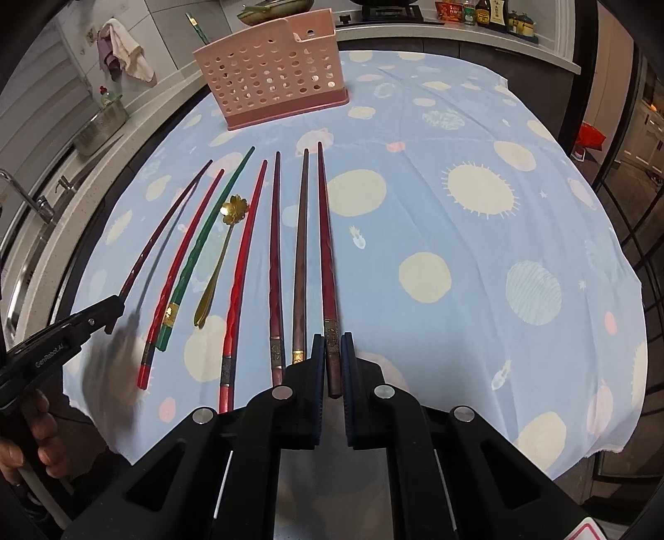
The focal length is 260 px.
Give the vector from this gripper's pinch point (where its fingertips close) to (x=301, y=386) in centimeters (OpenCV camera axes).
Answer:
(-1.2, 0.0, -4.7)

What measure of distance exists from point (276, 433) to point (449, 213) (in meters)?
0.18

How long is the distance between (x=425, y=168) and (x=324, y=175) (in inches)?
3.53

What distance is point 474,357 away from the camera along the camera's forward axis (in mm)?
124

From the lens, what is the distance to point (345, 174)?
212mm

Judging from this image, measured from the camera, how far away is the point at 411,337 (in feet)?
0.45

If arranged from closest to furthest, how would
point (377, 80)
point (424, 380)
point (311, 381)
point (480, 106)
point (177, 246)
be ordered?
point (311, 381), point (424, 380), point (177, 246), point (480, 106), point (377, 80)

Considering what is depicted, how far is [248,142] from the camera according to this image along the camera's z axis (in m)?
0.28

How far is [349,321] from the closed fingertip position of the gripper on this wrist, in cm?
2.5

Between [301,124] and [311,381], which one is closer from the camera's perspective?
[311,381]

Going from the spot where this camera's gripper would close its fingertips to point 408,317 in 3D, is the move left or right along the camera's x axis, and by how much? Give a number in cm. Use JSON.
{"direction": "right", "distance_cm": 4.2}

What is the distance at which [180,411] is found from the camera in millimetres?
137

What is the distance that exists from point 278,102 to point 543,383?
1.322ft

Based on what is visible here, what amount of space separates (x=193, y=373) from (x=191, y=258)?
0.10 metres

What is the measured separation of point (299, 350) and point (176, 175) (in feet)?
1.01

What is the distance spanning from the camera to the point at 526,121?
0.23m

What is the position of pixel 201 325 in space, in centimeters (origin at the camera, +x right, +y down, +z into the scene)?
(-9.5, 3.3, 16.6)

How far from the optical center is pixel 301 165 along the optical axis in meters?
0.23

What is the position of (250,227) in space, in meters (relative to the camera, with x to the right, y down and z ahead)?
(-0.068, -0.042, 0.199)

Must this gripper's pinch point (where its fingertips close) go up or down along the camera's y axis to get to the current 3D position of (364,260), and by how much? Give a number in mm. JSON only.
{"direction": "up", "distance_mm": 49}

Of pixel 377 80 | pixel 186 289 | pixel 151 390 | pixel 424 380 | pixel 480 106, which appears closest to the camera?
pixel 424 380

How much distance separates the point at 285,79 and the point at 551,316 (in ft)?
1.22

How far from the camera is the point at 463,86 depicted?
0.946 feet

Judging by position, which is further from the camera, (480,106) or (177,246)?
(480,106)

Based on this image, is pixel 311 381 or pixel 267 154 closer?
pixel 311 381

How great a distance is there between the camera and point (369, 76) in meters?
0.34

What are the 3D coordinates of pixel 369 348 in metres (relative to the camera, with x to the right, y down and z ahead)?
(0.020, 0.039, 0.139)
